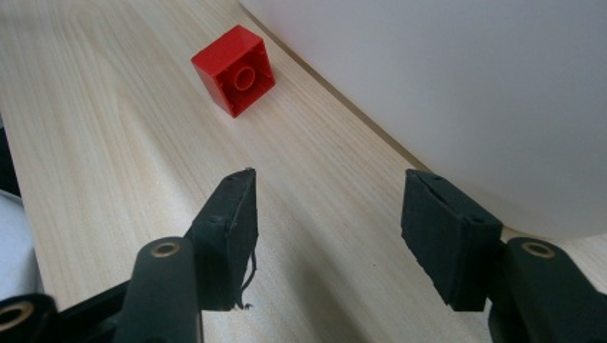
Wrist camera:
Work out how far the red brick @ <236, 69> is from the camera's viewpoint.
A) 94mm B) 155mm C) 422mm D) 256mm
B) 155mm
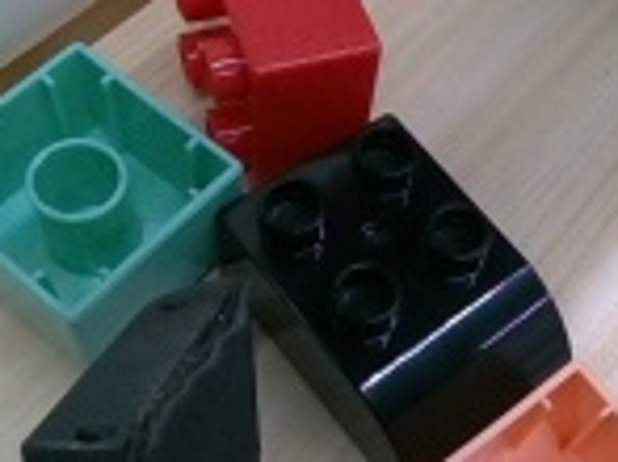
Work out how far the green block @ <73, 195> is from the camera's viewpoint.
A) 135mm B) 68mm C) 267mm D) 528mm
A) 135mm
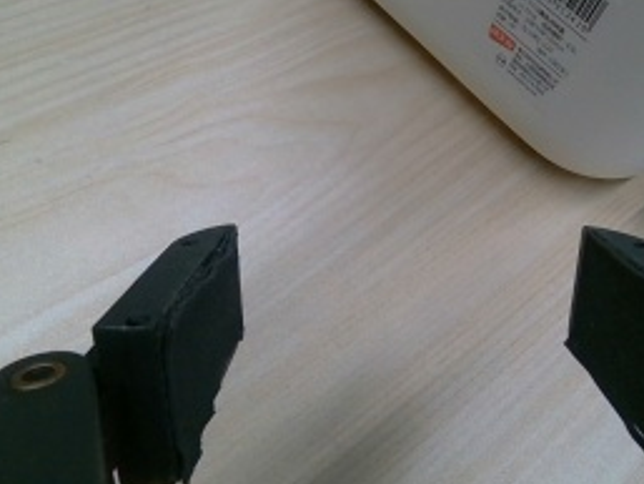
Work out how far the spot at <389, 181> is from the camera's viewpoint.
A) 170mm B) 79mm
A) 170mm
